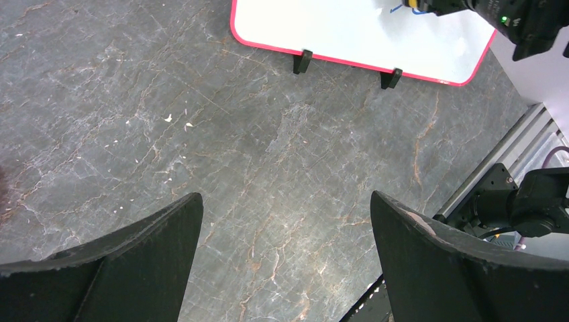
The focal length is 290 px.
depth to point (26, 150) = 307 millimeters
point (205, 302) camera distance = 343 millimeters
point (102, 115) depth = 337 millimeters
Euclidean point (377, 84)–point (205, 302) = 407 millimeters
